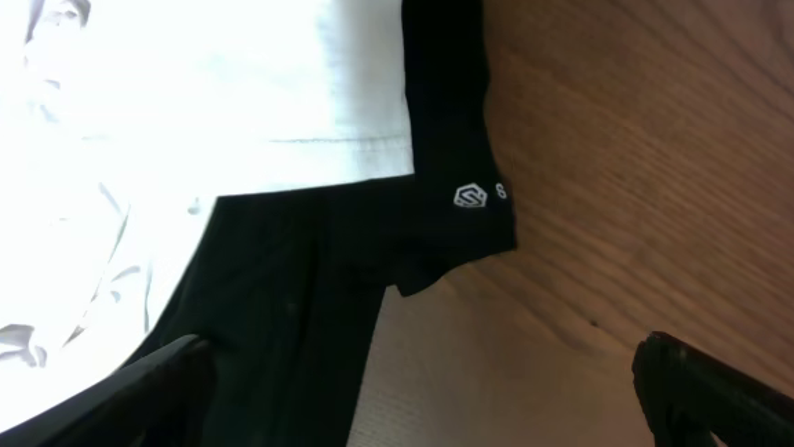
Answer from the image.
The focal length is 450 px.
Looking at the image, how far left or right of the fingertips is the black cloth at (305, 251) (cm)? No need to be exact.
left by 6 centimetres
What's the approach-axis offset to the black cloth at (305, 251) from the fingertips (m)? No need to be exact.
0.13 metres
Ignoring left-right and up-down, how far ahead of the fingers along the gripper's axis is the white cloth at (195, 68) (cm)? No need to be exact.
15 centimetres
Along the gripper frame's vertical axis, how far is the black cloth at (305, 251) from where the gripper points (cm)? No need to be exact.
down by 6 centimetres
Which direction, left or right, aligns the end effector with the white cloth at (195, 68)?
left
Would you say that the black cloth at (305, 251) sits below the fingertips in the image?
no
